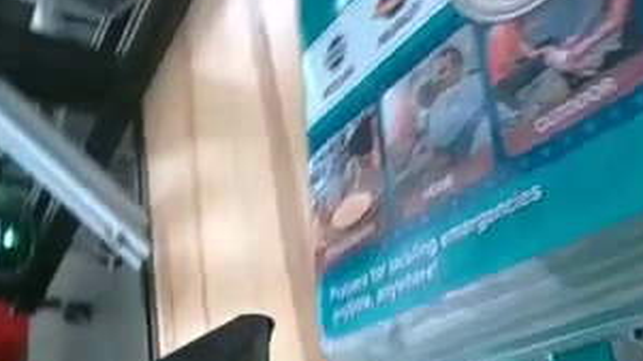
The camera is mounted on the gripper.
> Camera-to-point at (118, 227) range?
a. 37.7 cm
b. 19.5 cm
a
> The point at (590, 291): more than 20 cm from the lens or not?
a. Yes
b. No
b
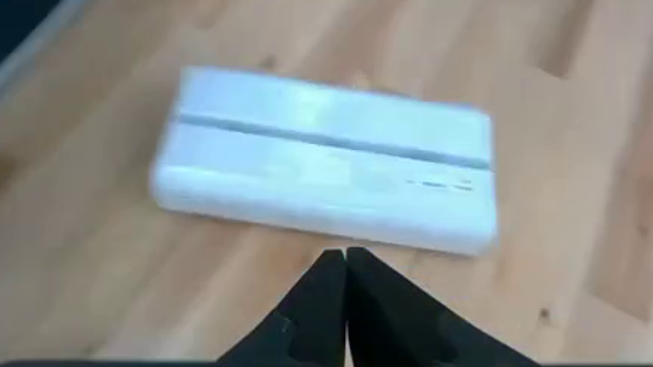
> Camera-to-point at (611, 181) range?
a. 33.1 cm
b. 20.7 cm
a
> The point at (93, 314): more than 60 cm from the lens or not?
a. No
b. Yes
a
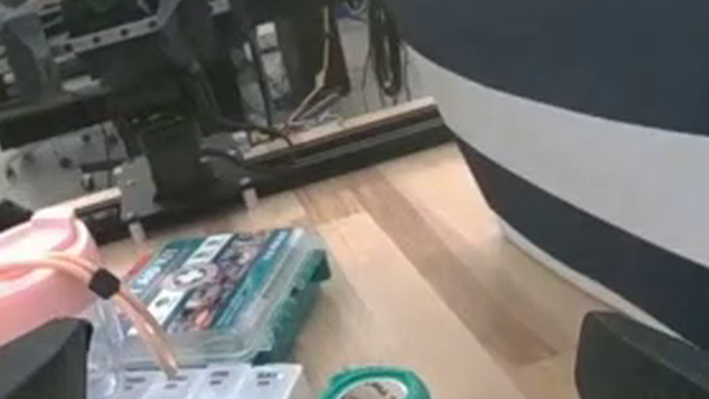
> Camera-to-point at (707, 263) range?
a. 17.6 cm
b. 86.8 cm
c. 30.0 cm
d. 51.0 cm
c
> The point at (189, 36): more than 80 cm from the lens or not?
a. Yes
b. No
b
